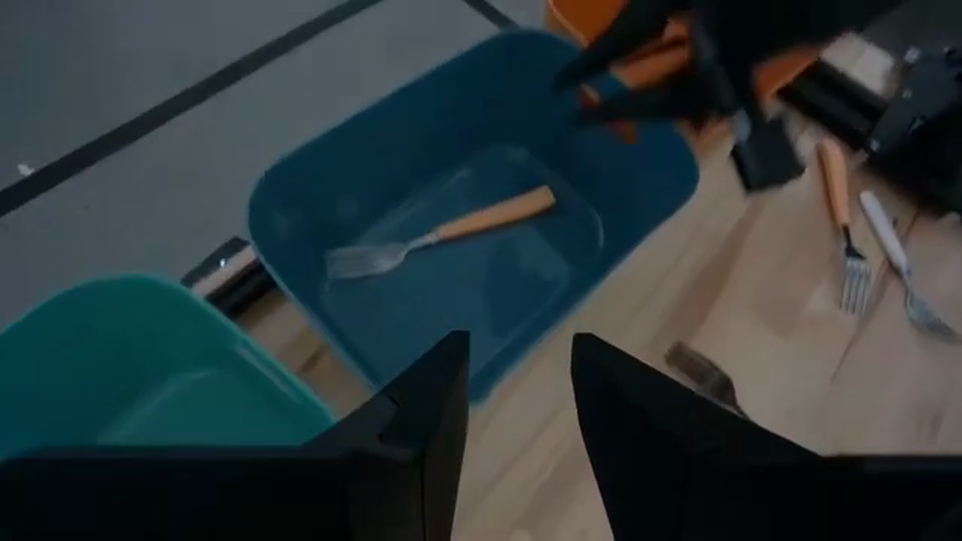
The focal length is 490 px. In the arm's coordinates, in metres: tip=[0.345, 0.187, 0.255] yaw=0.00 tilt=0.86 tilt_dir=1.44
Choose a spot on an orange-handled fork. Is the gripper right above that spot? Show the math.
Orange-handled fork: pixel (436, 238)
Spot straight below the gripper: (446, 481)
Offset right in the picture ≈ -0.016 m
Offset up in the picture ≈ 0.185 m
Picture right, in the arm's axes = (cos(yaw), sin(yaw)) = (cos(0.00), sin(0.00)) = (1.000, 0.000)
Picture up, in the arm's axes = (-sin(yaw), cos(yaw)) = (0.000, 1.000)
Move = offset right × picture right + offset up × picture up = -0.016 × (1.000, 0.000) + 0.185 × (0.000, 1.000) = (-0.016, 0.185) m
Goal = tip + move = (0.345, 0.187) + (-0.016, 0.185) = (0.329, 0.372) m
Distance to move = √((-0.016)² + 0.185²) = 0.186 m
Lined up (within 0.02 m)? 0.186 ≥ 0.02, so no
